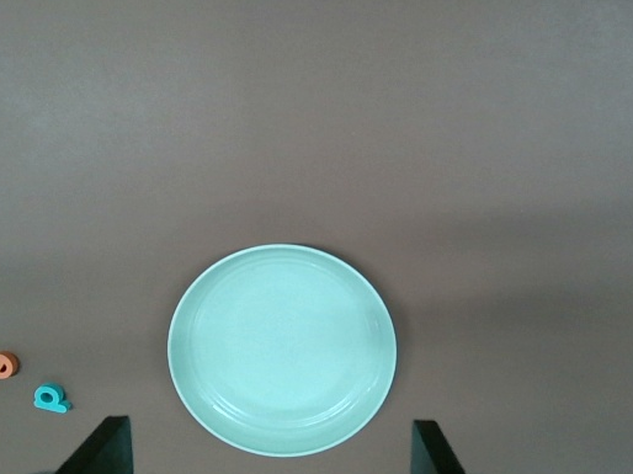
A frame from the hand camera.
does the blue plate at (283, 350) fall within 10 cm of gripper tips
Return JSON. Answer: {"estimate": false}
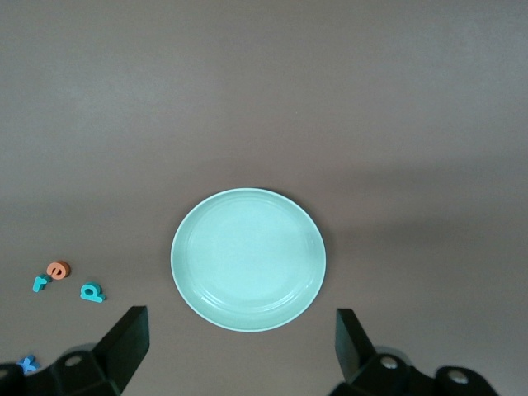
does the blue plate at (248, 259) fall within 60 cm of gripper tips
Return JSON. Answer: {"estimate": true}
